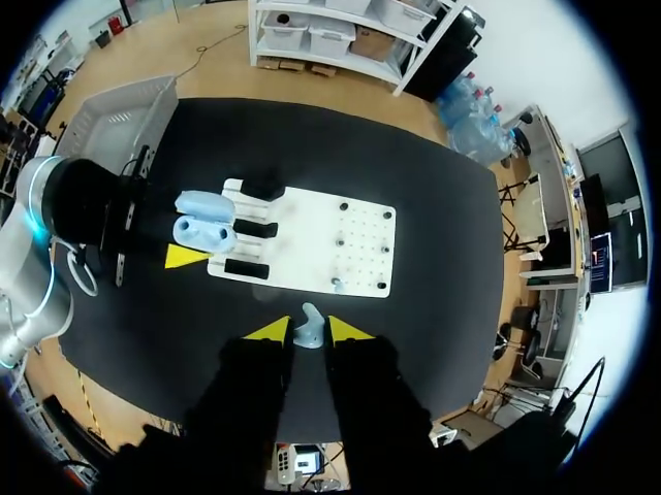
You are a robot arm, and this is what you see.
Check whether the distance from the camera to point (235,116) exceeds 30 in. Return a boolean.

False

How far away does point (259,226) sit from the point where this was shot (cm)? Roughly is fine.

Point (259,226) appears at a camera distance of 31 cm.

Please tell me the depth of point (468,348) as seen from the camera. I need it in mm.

The distance from the camera to point (468,348) is 373 mm.

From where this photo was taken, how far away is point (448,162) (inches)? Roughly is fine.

The camera is separated from point (448,162) by 17 in.

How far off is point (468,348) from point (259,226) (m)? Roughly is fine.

Going straight from point (259,226) to point (468,348) covers 0.52 m.

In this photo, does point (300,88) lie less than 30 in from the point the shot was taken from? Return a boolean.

False

